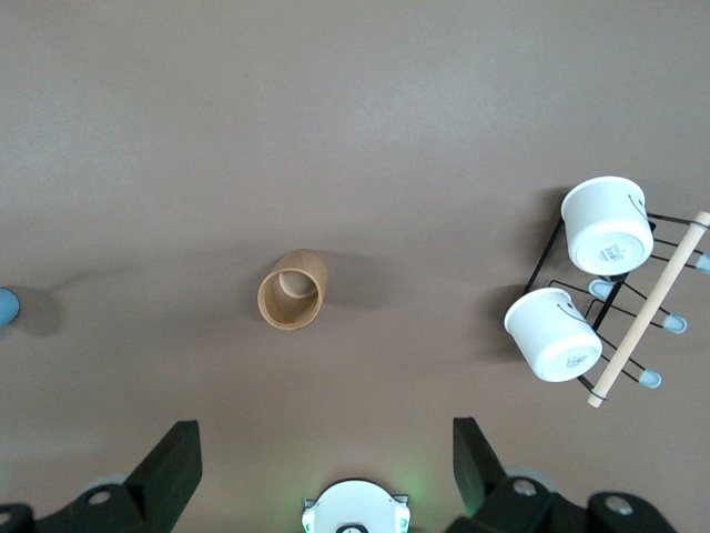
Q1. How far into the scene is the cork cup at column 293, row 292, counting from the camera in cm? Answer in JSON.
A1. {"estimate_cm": 63.0}

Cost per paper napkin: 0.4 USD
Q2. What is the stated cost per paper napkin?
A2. The stated cost per paper napkin is 0.4 USD.

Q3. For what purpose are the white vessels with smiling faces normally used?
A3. Holding beverages

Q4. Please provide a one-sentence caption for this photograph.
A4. A robotic gripper is positioned above a plain surface holding several household items.

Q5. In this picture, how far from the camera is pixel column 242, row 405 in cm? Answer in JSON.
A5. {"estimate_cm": 71.1}

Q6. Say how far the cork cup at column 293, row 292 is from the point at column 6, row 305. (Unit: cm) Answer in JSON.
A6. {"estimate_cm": 43.1}

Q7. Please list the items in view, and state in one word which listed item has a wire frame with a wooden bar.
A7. Rack

